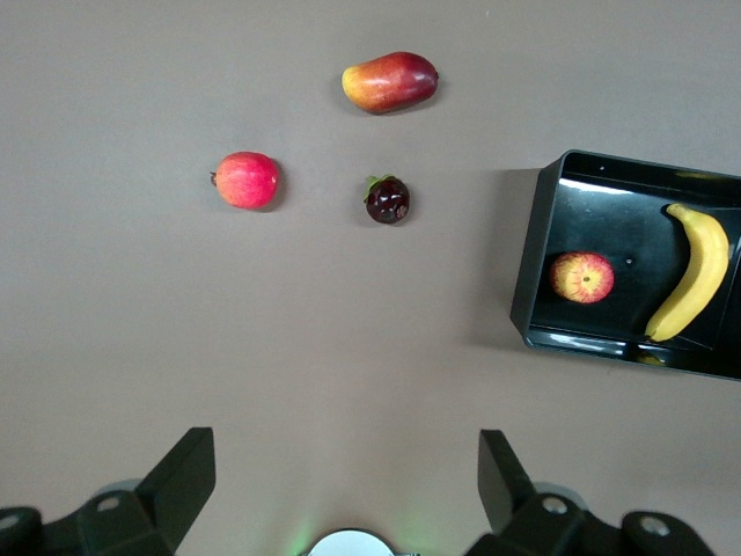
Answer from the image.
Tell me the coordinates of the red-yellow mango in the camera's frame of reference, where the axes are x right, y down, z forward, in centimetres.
(2.0, -24.8, 55.5)
